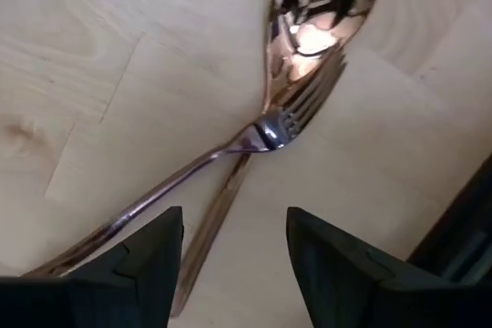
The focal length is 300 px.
Forward gap along the approach axis between gripper tips and the crossed fork at (x=257, y=138)? (Unit: cm) Roughly is fine. Digits only. 4
Which way is the crossed fork at (x=257, y=138), left or right of the gripper jaws? right
